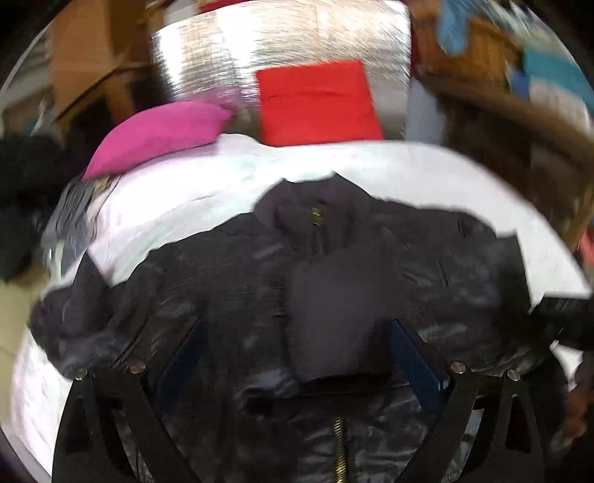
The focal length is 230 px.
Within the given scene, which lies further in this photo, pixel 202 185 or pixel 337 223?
pixel 202 185

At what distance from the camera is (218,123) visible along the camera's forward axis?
49.7 centimetres

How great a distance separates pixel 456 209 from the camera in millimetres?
272

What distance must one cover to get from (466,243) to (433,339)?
141mm

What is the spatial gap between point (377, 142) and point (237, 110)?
57.3 centimetres

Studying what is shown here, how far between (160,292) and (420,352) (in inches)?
9.68

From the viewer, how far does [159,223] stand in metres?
0.40

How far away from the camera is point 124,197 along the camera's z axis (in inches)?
18.57

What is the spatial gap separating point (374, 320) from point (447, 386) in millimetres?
96

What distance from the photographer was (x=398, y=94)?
724 mm

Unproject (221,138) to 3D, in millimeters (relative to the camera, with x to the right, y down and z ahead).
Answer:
(-205, -319, 544)

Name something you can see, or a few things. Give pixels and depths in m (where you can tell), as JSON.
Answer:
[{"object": "wicker basket", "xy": [479, 48]}, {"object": "pink pillow", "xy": [160, 134], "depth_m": 0.420}, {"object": "silver foil panel", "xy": [278, 48]}, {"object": "white blanket", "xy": [408, 167], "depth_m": 0.479}, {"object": "large black zip jacket", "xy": [334, 282]}, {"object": "red cushion", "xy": [319, 100], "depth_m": 0.654}]

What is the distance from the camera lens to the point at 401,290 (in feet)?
0.61

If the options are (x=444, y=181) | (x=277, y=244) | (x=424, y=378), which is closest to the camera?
(x=424, y=378)

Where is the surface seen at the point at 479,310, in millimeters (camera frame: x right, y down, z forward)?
(175, 52, 162)

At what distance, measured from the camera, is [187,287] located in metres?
0.23

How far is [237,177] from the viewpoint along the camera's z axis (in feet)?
1.62
